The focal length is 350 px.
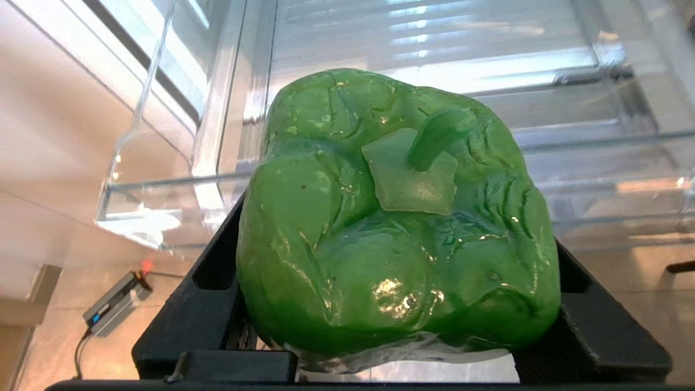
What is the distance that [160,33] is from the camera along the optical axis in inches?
14.22

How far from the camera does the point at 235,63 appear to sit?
35.8 cm

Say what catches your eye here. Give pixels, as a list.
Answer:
- glossy green lobed bell pepper [399, 217]

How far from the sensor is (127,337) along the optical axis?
128.5 cm
